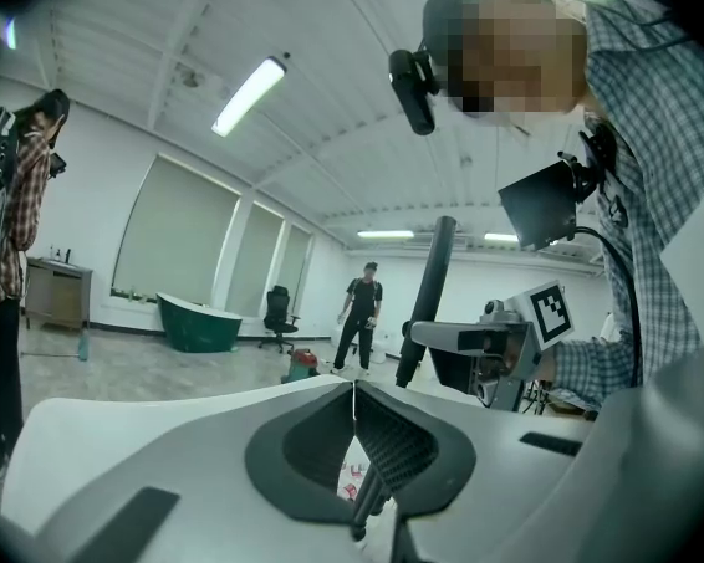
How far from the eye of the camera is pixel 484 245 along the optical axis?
388.3cm

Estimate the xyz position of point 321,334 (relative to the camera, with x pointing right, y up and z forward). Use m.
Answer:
(-0.845, -1.493, 5.044)

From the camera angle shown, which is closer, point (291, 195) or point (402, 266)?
point (291, 195)

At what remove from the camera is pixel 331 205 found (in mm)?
3886

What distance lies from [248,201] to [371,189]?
7.813 feet

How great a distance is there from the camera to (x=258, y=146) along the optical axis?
233.4cm

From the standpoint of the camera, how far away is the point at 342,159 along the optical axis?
2488 millimetres

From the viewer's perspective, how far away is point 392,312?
483.4 cm

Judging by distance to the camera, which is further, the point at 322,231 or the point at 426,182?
the point at 322,231

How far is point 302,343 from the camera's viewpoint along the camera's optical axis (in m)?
4.241

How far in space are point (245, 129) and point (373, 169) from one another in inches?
76.66

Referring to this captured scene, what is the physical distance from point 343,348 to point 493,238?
3.253 metres

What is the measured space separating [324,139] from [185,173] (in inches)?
94.54

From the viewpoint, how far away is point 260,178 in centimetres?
306.0

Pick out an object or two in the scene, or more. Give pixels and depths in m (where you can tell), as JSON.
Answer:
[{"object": "green bathtub", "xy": [199, 321], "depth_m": 2.124}, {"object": "wand", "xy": [428, 297]}]

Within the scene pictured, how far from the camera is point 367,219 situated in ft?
12.687

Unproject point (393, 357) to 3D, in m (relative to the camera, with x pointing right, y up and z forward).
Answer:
(1.100, -1.982, 4.635)

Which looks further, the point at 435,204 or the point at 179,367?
the point at 435,204
